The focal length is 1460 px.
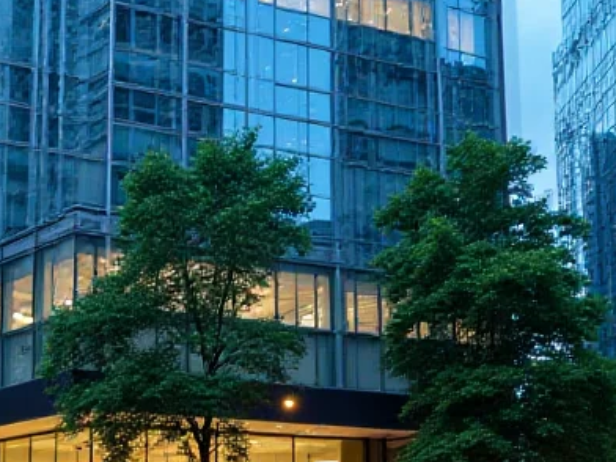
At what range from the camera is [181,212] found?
44680 millimetres

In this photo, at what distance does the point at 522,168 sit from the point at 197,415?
14524mm

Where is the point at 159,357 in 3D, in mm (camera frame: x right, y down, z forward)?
(-4545, 3870, 44636)

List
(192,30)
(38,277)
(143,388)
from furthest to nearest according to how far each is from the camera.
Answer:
(192,30), (38,277), (143,388)

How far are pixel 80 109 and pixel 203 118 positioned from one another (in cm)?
618

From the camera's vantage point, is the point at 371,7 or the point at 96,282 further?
the point at 371,7

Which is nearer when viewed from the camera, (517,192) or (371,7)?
(517,192)

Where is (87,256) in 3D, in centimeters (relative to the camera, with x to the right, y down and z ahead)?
(-788, 93, 5179)

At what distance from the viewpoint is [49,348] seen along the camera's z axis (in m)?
45.1

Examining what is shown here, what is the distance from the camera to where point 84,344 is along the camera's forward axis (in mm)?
44837

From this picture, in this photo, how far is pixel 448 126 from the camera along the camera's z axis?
7931 centimetres

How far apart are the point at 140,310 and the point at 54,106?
29.5 meters

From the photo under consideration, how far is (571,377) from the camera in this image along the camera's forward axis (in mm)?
45923

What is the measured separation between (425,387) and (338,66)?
30.2 metres

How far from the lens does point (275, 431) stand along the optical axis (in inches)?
2233

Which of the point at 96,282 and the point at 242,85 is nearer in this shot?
the point at 96,282

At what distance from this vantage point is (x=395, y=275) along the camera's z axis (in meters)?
50.1

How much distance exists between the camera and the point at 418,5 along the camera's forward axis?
79757 millimetres

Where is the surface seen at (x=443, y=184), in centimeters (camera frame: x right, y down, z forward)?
(469, -162, 5088)

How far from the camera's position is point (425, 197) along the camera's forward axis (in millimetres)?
50856

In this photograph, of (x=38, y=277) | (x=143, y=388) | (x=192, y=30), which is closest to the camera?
(x=143, y=388)

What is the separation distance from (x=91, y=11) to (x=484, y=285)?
32.0m

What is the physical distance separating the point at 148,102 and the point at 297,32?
32.8ft
